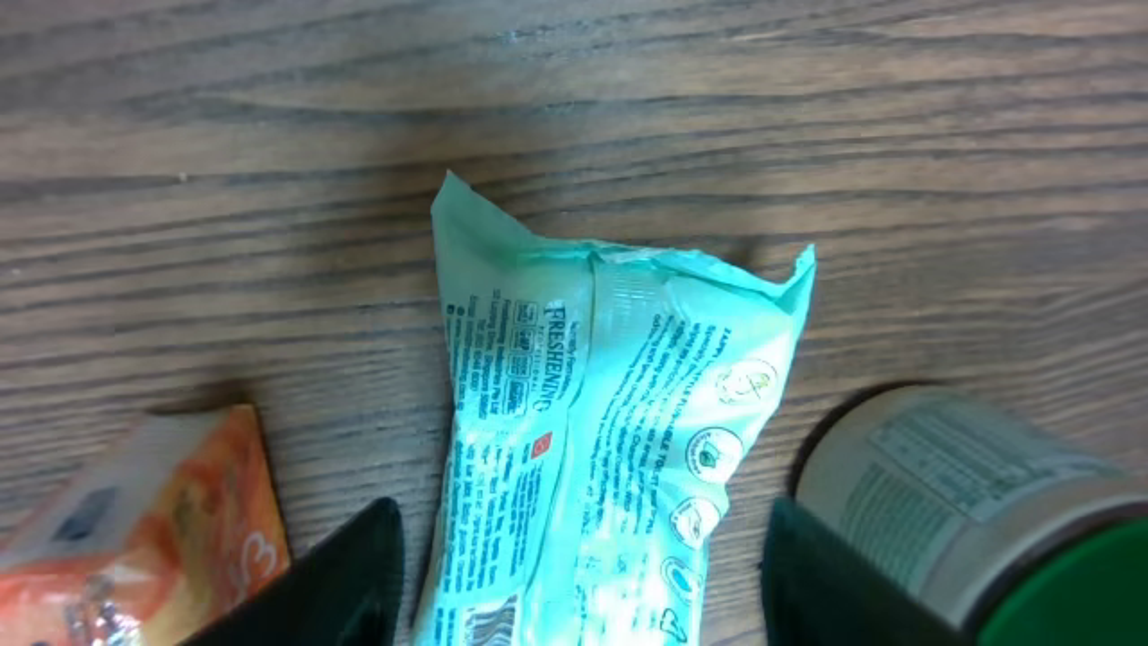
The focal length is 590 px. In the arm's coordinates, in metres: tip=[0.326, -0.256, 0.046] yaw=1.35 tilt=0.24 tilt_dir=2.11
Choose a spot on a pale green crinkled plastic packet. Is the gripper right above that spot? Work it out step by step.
Pale green crinkled plastic packet: at (619, 341)
Spot straight below the gripper: (547, 449)
Gap right in the picture ≈ 0.014 m
Gap up in the picture ≈ 0.025 m
Picture right, in the arm's axes = (cos(yaw), sin(yaw)) = (cos(1.35), sin(1.35)) = (0.219, 0.976)
Picture up, in the arm's axes = (-sin(yaw), cos(yaw)) = (-0.976, 0.219)
Move = gap right × picture right + gap up × picture up = 0.014 × (0.219, 0.976) + 0.025 × (-0.976, 0.219) = (-0.021, 0.019) m
Goal = tip + move = (0.326, -0.256) + (-0.021, 0.019) = (0.305, -0.237) m
Distance to move = √((-0.021)² + 0.019²) = 0.028 m
Lined up (within 0.02 m)? 0.028 ≥ 0.02, so no
